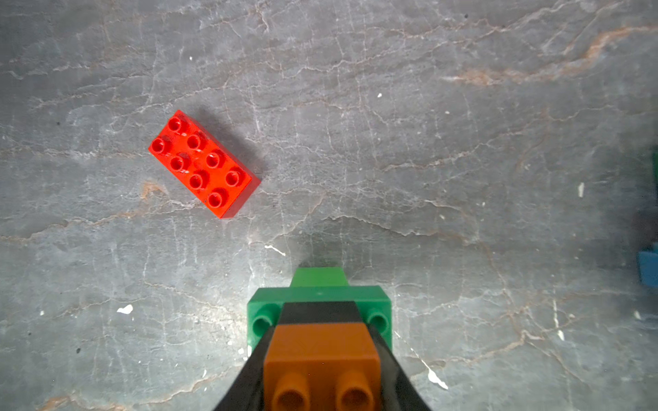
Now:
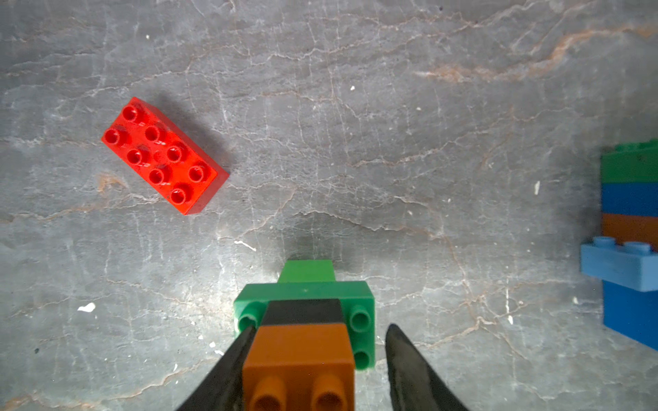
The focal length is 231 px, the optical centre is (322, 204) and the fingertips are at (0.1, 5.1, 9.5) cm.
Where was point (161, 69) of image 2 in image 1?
[201, 86]
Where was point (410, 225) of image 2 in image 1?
[442, 230]
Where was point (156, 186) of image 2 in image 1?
[195, 191]
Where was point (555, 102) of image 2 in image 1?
[595, 101]
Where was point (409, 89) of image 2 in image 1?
[436, 94]
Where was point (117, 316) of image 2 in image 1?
[152, 318]
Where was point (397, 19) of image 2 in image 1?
[422, 28]
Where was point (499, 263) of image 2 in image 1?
[544, 271]
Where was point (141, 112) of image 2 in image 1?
[184, 123]
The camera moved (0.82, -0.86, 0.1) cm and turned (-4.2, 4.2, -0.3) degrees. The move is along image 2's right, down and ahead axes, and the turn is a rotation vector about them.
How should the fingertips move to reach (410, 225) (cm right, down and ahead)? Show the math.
Same point in image 1: (442, 230)
Lens distortion: small
Without the rotation = (442, 230) rotated by (4.2, -4.2, 0.3) degrees = (421, 213)
Disparity in y = 213 - 225 = -12 px
Pixels from centre = 213 - 204 = 9 px
Depth = (focal length * move down - pixels from centre * move ahead) / disparity = (231 * (-0.86) - 9 * 0.1) / (-12) = (-198.66 - 0.9) / (-12) = -199.56 / (-12) = 16.6 cm
Right of the camera = (x - centre x) * depth / focal length = (410 - 322) * 16.6 / 231 = 6.3 cm
Down from the camera = (y - centre y) * depth / focal length = (225 - 204) * 16.6 / 231 = 1.5 cm
Offset = (right, down, depth) - fingertips = (6.3, 1.5, 16.6) - (0.1, 5.1, 9.5) = (6.2, -3.6, 7.1) cm
Would the fingertips close on that exact spot? no
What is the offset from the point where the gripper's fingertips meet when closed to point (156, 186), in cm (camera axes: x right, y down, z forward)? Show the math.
Same point in image 1: (195, 191)
Lens distortion: small
Without the rotation = (195, 191) rotated by (4.2, -4.2, 0.3) degrees = (171, 172)
Disparity in x = 171 - 156 = 15 px
Pixels from centre = 171 - 322 = -151 px
Depth = (focal length * move right - pixels from centre * move ahead) / disparity = (231 * 0.82 - (-151) * 0.1) / 15 = (189.42 - (-15.1)) / 15 = 204.52 / 15 = 13.6 cm
Right of the camera = (x - centre x) * depth / focal length = (156 - 322) * 13.6 / 231 = -9.8 cm
Down from the camera = (y - centre y) * depth / focal length = (186 - 204) * 13.6 / 231 = -1.1 cm
Offset = (right, down, depth) - fingertips = (-9.8, -1.1, 13.6) - (0.1, 5.1, 9.5) = (-9.9, -6.2, 4.1) cm
Would the fingertips close on that exact spot? no
